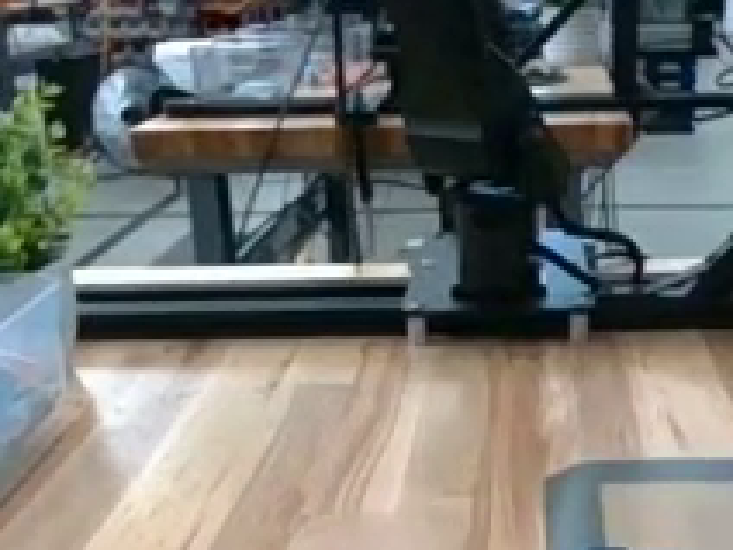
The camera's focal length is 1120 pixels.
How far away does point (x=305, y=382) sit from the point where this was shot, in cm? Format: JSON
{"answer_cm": 70.8}
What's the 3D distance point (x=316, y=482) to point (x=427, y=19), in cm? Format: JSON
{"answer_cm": 27.8}
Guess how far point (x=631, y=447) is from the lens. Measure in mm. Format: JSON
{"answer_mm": 571}
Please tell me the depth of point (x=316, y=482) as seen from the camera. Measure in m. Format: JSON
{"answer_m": 0.566}
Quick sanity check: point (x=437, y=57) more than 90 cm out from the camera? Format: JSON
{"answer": false}
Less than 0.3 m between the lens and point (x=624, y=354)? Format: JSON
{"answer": false}
